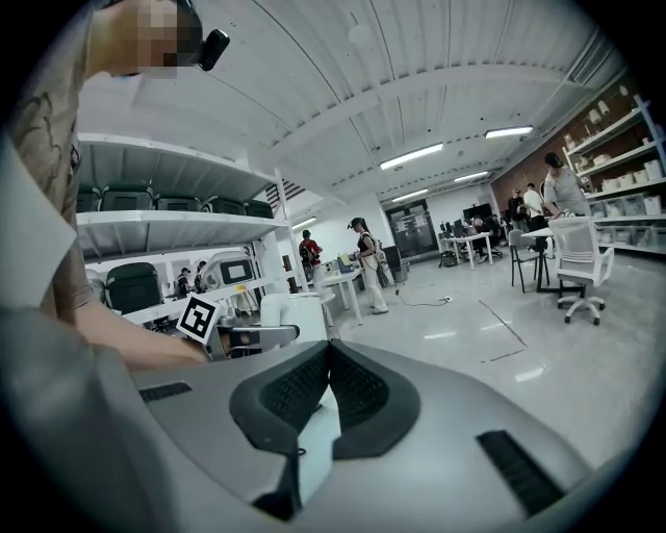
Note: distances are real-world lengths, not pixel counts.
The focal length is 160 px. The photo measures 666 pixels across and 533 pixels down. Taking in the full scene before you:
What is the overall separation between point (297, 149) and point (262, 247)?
184.5 centimetres

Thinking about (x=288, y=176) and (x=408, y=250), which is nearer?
(x=288, y=176)

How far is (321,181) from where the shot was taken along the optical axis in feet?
11.411

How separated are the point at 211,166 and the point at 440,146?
10.678 ft

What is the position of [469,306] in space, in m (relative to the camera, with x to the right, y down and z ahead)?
(1.749, 0.559, 1.629)

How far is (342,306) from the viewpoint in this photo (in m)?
3.268

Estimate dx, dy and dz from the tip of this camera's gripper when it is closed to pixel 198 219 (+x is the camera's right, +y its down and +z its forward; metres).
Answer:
(-0.702, -0.284, 0.548)

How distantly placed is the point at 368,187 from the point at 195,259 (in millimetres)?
6061

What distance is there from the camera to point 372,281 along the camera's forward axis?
2.476 metres

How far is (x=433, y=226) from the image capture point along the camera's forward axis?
4704 mm

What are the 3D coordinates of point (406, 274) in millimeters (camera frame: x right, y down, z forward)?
(1979, 301, 4107)

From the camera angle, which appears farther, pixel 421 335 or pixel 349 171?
pixel 349 171

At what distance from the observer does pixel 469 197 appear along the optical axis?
14.044 feet

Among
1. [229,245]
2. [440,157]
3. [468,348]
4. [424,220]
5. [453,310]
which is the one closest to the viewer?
[468,348]

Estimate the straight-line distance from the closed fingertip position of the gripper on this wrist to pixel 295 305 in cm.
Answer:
22.3

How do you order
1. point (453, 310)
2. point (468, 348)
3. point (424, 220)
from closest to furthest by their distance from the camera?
point (468, 348) → point (453, 310) → point (424, 220)

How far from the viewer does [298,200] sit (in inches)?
171.95

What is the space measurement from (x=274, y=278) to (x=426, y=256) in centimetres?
533.9

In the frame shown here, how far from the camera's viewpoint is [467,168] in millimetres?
3747

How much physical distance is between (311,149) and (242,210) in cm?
203.3

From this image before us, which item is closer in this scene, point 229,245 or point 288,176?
point 229,245

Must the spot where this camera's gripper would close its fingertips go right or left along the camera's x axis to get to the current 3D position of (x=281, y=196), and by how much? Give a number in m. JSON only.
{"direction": "left", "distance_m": 0.465}

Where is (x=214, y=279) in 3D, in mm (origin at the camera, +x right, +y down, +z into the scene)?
(-757, 102, 856)

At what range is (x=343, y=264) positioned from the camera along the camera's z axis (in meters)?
2.655

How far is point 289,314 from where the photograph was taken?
30.1 cm

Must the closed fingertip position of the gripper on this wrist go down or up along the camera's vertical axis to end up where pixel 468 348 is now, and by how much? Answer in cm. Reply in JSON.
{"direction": "down", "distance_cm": 68.0}

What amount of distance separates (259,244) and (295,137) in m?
1.595
